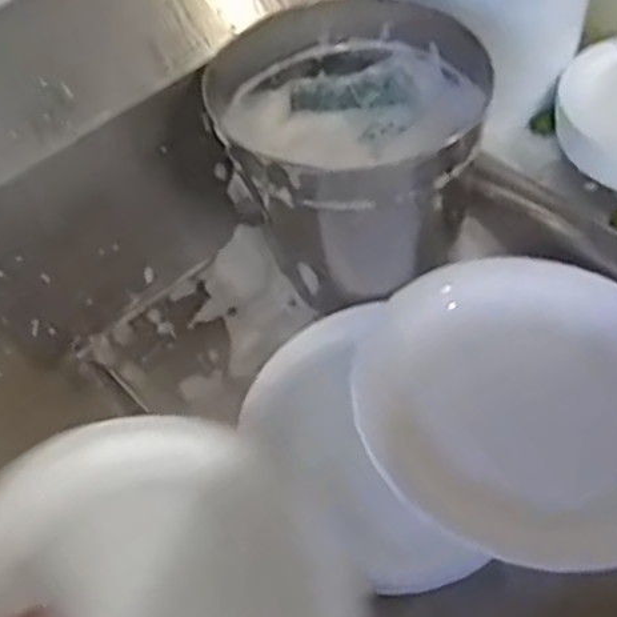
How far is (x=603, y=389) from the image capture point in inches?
19.87

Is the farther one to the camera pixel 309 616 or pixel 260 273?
pixel 260 273

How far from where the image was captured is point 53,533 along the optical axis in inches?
18.27

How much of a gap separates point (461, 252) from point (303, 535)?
0.319 m

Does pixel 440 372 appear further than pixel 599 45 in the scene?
No

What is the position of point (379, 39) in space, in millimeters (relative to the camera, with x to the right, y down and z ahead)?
(60, -226, 680)

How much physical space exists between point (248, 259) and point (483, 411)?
322 millimetres

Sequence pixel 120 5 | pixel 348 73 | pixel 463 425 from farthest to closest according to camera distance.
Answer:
pixel 348 73 > pixel 120 5 > pixel 463 425

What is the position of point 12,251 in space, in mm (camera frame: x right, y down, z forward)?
(-216, -41, 605)

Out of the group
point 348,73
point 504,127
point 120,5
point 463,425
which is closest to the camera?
point 463,425

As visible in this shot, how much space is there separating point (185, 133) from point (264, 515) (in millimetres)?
358

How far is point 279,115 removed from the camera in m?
0.658

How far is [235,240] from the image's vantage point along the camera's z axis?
0.767m

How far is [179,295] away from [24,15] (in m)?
0.258

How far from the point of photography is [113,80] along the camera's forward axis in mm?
620

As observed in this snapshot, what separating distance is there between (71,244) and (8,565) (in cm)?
27.7

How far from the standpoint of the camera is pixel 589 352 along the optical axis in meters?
0.525

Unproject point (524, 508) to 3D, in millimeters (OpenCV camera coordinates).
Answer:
(127, 118, 462)

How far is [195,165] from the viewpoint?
733 millimetres

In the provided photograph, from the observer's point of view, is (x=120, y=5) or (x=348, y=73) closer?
(x=120, y=5)

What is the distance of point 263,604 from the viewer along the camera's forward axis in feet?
1.640

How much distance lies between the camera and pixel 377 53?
0.679m

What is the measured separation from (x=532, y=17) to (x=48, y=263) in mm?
443
